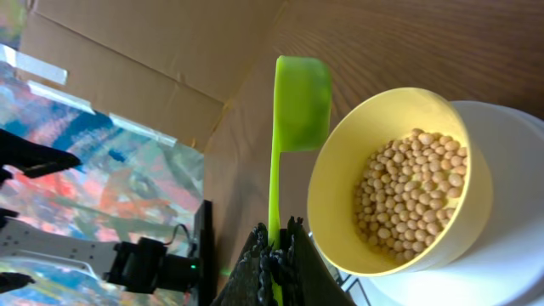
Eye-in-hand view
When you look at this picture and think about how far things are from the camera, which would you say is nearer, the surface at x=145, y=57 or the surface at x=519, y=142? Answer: surface at x=519, y=142
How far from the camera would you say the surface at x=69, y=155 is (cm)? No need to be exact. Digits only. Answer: 23
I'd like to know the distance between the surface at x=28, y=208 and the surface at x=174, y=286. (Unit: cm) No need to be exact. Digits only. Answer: 94
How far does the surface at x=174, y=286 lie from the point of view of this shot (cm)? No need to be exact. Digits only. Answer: 51
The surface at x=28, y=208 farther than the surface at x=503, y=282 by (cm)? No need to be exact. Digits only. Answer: 93
